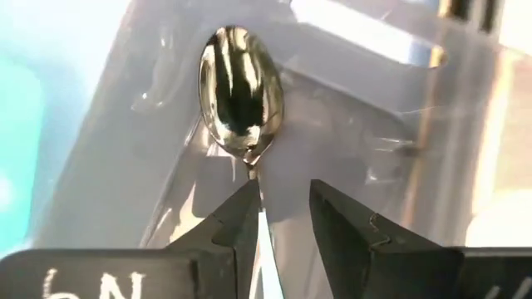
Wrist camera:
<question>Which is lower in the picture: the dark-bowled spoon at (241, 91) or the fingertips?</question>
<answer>the fingertips</answer>
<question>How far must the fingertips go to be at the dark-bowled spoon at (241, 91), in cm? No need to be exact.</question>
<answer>approximately 5 cm</answer>
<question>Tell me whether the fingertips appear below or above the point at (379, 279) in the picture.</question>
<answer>above</answer>
